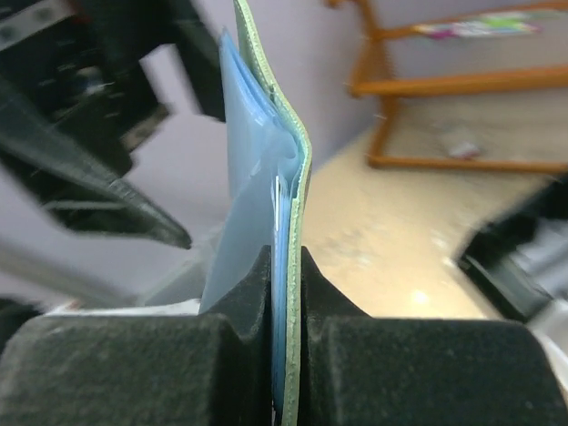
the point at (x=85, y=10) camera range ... 0.180 m
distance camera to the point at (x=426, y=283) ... 0.520 m
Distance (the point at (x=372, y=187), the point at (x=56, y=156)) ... 0.566 m
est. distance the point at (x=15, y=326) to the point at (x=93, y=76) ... 0.304 m
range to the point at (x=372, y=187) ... 0.657 m
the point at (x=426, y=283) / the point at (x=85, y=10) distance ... 0.504 m
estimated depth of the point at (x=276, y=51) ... 0.600 m
